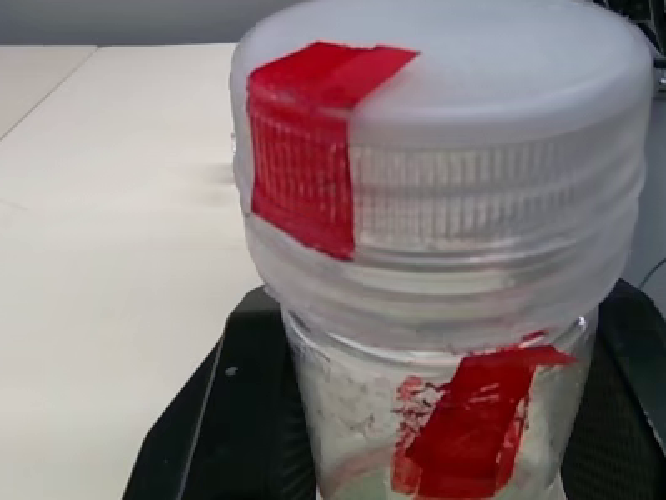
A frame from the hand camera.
Operator: How far from the camera would you say the spot at (302, 487) is?
Robot: Around 6.7 cm
Operator: What is the depth value of the spot at (242, 359)?
Robot: Around 6.8 cm
Operator: What is the true 3D distance from the spot at (340, 259) to the spot at (32, 85)?
Robot: Around 58.9 cm
Operator: i need the depth for the spot at (590, 354)
Robot: Around 6.6 cm
Operator: How far does the camera sit from the spot at (32, 85)?
Robot: Around 56.7 cm
Operator: Calculate the distance from the spot at (188, 420) to the spot at (590, 354).
Robot: Around 4.0 cm
